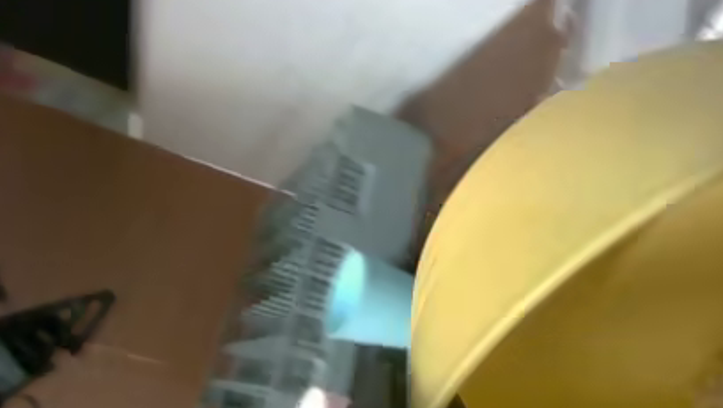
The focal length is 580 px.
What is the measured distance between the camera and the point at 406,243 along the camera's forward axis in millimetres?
621

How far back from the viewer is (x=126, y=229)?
1186mm

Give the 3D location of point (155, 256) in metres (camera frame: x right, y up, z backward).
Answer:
(-0.411, -0.104, -1.196)

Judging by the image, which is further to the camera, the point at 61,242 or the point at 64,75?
the point at 61,242

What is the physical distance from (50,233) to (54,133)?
199 millimetres

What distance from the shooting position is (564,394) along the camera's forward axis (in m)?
0.136

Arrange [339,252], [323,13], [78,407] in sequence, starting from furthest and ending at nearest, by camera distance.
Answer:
[78,407], [323,13], [339,252]

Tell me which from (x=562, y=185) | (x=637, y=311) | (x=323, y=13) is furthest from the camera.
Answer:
(x=323, y=13)

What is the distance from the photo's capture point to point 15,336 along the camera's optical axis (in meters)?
0.545

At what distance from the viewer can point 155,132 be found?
3.853 ft

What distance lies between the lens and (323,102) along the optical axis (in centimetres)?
88.7

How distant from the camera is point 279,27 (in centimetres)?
72.7

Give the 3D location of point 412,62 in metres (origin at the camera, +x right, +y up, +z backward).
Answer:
(0.066, 0.181, -0.729)

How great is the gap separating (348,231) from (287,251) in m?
0.324

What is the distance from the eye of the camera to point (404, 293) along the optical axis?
481mm

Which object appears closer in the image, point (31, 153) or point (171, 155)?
point (31, 153)

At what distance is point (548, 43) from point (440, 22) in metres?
0.195

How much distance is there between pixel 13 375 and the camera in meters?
0.526

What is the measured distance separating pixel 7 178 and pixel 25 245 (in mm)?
132

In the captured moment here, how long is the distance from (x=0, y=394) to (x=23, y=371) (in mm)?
30

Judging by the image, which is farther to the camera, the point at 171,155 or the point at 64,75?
the point at 171,155

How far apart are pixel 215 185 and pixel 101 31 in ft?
1.619

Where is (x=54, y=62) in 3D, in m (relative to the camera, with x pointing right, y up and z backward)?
(-0.504, 0.233, -0.975)
